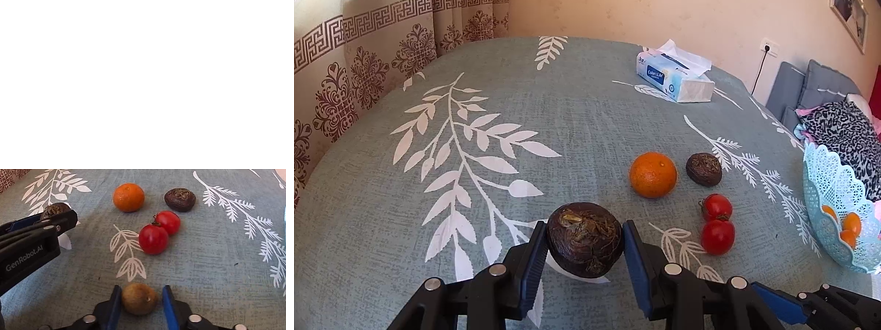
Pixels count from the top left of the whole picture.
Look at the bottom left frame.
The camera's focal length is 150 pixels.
**Question:** Hey, how wide's the kiwi at x=139, y=299, in inches? Roughly is fine. Spell it out.
**Answer:** One inch

